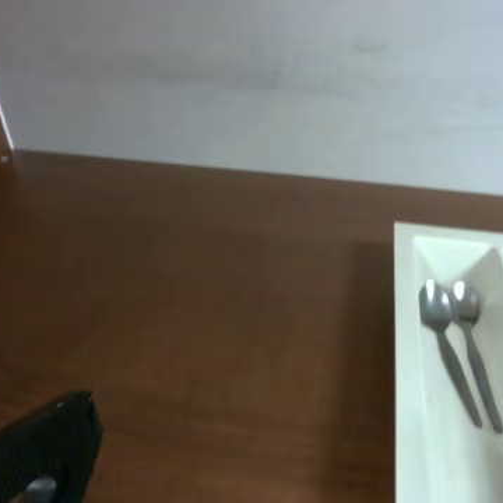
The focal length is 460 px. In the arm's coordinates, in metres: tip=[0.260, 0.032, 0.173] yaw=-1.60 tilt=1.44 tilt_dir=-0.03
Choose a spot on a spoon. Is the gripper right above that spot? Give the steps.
Spoon: pixel (464, 294)
Where the gripper would land: below the image
Offset right in the image ≈ 0.138 m
Offset up in the image ≈ 0.255 m
Image right, in the arm's axes = (cos(yaw), sin(yaw)) = (cos(-1.60), sin(-1.60)) = (-0.029, -1.000)
Image up, in the arm's axes = (-sin(yaw), cos(yaw)) = (1.000, -0.029)
Move = offset right × image right + offset up × image up = 0.138 × (-0.029, -1.000) + 0.255 × (1.000, -0.029) = (0.251, -0.145) m
New position = tip + move = (0.260, 0.032) + (0.251, -0.145) = (0.511, -0.113) m
Distance to move = √(0.251² + (-0.145)²) = 0.290 m
Lined up (within 0.02 m)? 0.290 ≥ 0.02, so no
